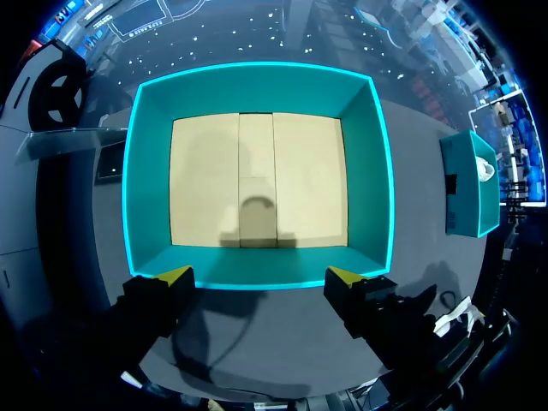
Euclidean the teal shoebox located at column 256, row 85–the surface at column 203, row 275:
29 centimeters
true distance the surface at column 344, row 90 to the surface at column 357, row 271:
28 centimeters
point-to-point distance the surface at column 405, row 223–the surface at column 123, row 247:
69 centimeters
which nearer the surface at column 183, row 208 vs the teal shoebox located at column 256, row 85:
The teal shoebox located at column 256, row 85
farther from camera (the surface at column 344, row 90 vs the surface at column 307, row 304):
The surface at column 307, row 304
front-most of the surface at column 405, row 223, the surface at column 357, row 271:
The surface at column 357, row 271
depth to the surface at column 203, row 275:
21 centimeters
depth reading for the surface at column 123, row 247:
33 centimeters
